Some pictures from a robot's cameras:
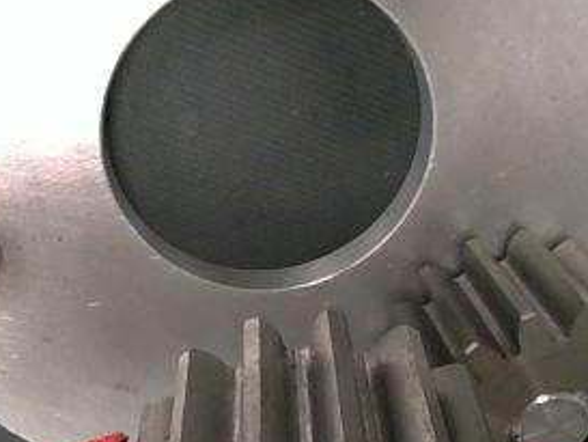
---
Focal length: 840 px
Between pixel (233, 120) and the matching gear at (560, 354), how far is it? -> Around 6.1 centimeters.
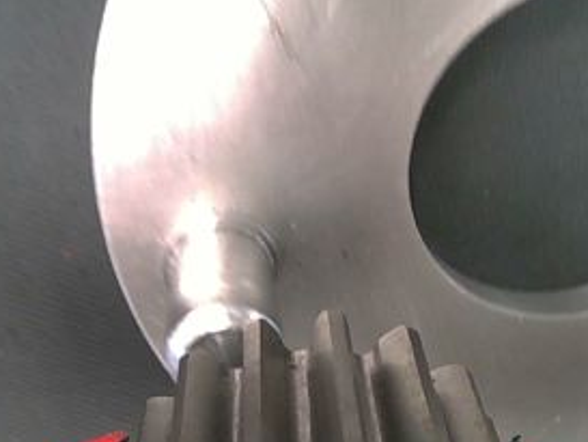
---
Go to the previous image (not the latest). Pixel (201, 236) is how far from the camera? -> The camera is 14.2 centimeters from pixel (201, 236).
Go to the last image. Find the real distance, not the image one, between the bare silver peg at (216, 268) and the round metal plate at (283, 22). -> Roughly 3.3 centimeters.
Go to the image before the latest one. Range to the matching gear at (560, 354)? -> Its depth is about 11.8 centimeters.
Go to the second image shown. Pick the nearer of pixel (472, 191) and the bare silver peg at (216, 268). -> Should be the bare silver peg at (216, 268).
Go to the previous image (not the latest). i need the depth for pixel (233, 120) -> Roughly 13.6 centimeters.
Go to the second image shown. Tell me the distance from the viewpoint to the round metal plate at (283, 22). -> 10.9 centimeters, roughly.
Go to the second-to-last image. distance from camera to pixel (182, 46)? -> I'd say 13.0 centimeters.
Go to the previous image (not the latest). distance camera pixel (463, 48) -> Its depth is about 12.9 centimeters.
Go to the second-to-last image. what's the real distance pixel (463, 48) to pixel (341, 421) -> Close to 7.0 centimeters.
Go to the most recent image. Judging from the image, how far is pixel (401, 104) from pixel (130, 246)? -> Approximately 4.2 centimeters.
